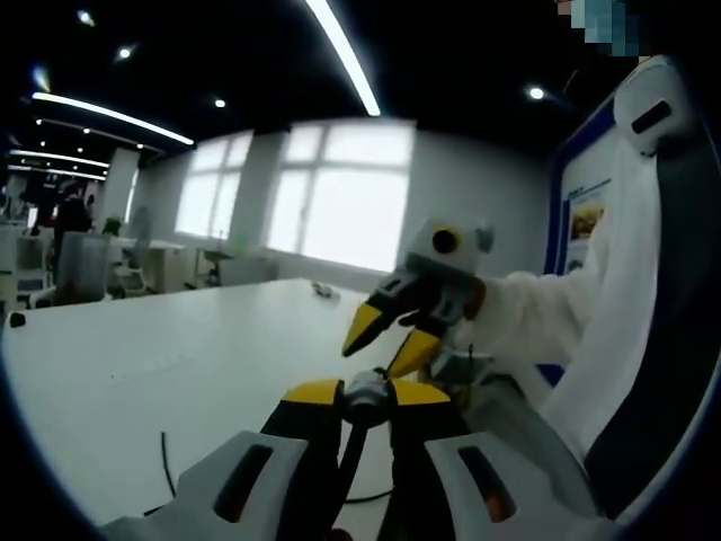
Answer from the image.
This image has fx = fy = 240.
The actual distance between the spot at pixel (484, 257) and the gland seen at (366, 390) is close to 241 cm.
By my estimate, the gland seen at (366, 390) is 9 cm from the camera.
The estimated distance from the spot at pixel (234, 212) to the spot at pixel (222, 254) is 66 cm.
Ranking the spot at pixel (199, 165) and the spot at pixel (540, 424) by depth, the farther comes out as the spot at pixel (199, 165).
From where the picture was taken, the spot at pixel (404, 218) is about 237 cm away.
From the viewpoint of this photo, the spot at pixel (199, 287) is 274 cm away.
In camera coordinates, the spot at pixel (222, 254) has a depth of 263 cm.
